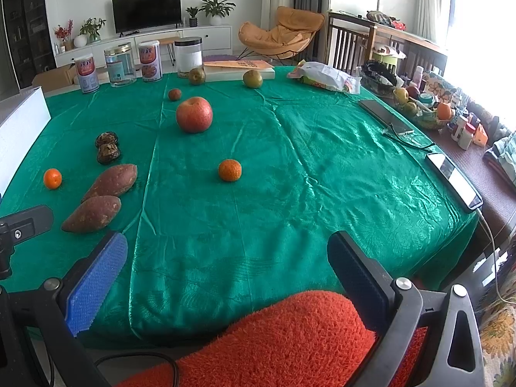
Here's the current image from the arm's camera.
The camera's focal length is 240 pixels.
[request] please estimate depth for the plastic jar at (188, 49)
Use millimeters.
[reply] 631 mm.
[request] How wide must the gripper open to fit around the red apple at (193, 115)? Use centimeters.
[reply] 6.5 cm.
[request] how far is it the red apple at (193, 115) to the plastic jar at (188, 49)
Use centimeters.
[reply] 34.3 cm.
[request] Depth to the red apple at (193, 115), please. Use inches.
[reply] 15.8 in.
